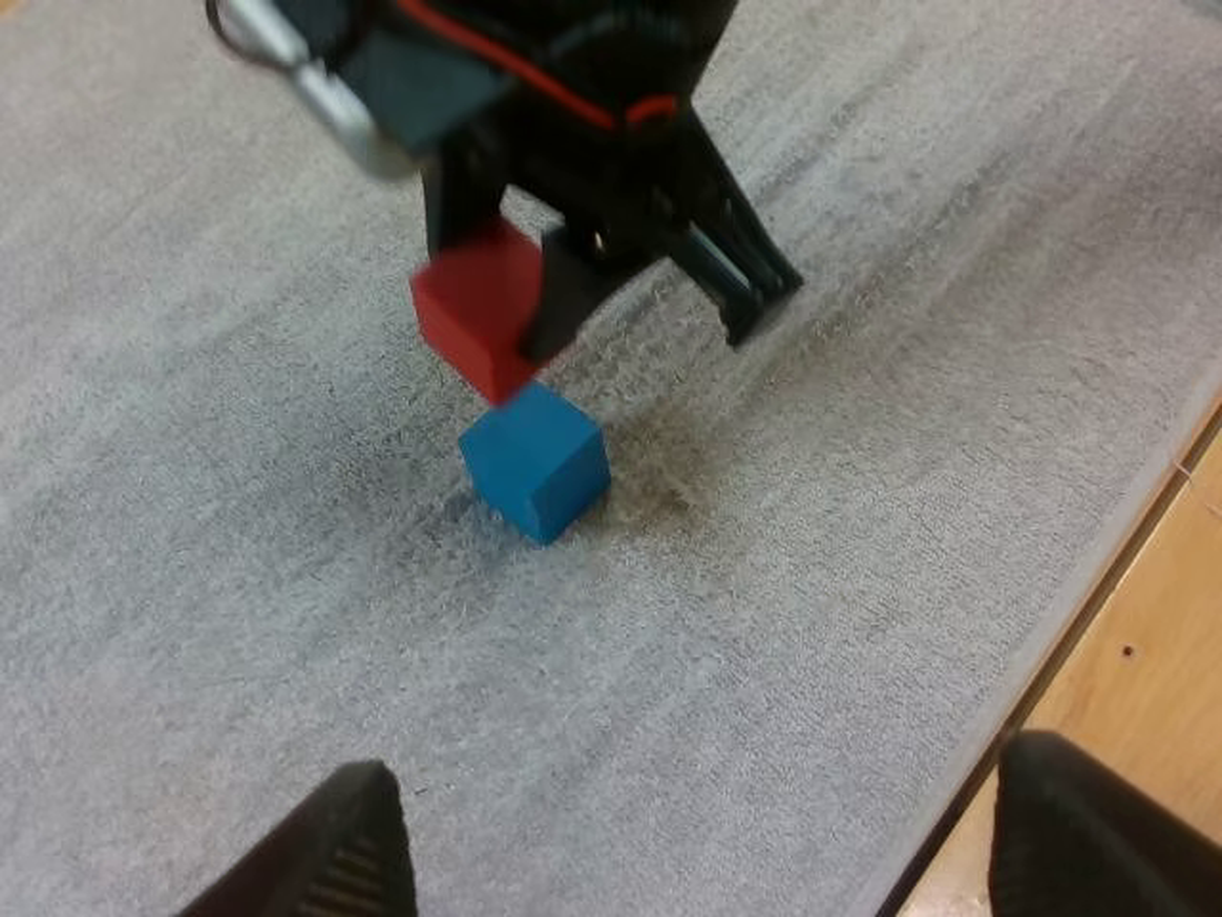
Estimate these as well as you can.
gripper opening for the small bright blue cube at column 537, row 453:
53 mm
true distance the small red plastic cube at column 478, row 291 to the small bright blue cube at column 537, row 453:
81 mm
